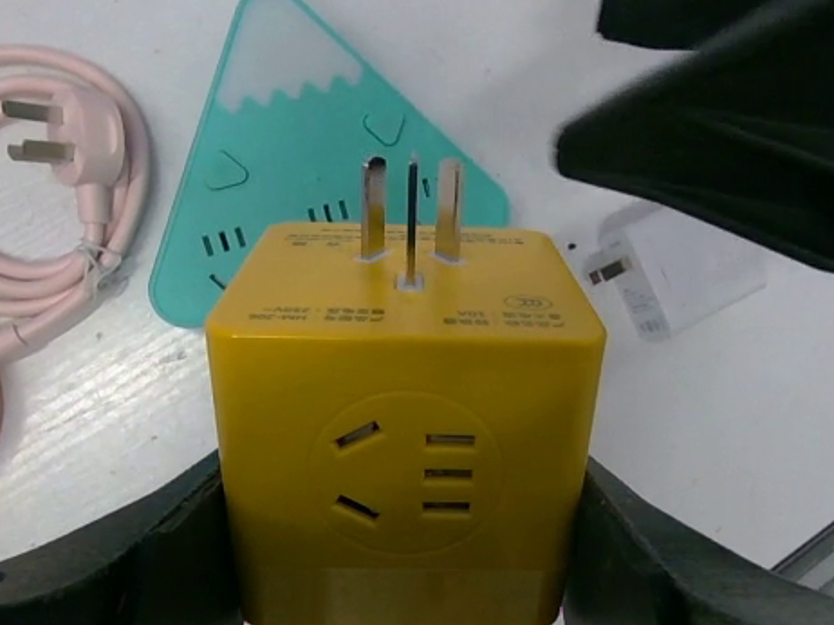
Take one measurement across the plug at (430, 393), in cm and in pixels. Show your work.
Actual size ≈ 5.7 cm
Edges: (213, 393), (594, 393)
Size in pixels = 594 - 213 = 381 px
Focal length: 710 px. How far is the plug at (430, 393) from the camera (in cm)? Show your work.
Distance from the camera = focal length * actual size / size in pixels = 710 * 5.7 / 381 = 10.6 cm
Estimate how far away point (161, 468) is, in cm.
30.0
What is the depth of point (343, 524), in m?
0.114
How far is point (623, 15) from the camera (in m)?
0.241
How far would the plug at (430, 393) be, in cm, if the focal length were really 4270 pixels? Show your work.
Distance from the camera = focal length * actual size / size in pixels = 4270 * 5.7 / 381 = 63.9 cm
